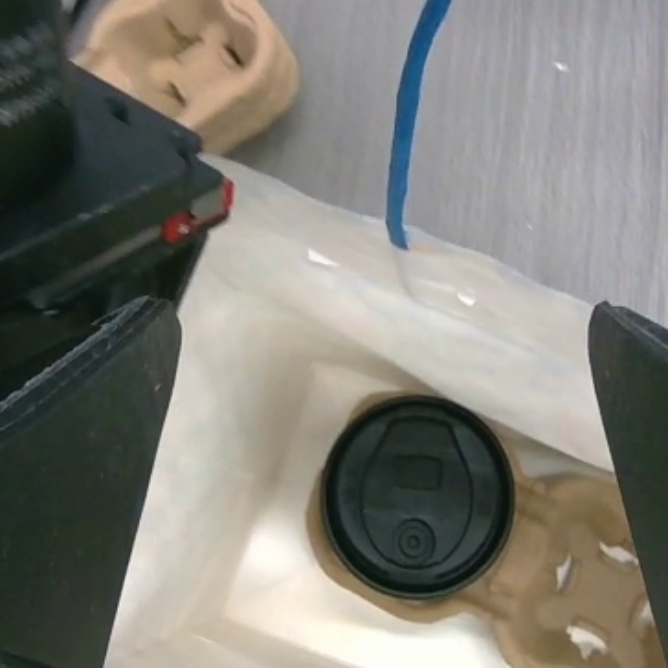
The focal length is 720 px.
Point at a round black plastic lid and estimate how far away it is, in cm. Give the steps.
Pixel: (419, 483)
Edge pixels: (417, 397), (417, 599)
Span in the image = 599 − 397 = 202 px
Actual span ≈ 8.5 cm
Distance = focal length × actual span / span in the image = 720 × 8.5 / 202 = 30.3 cm
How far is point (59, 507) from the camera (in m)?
0.097
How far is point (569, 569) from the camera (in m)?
0.375
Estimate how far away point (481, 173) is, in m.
0.467
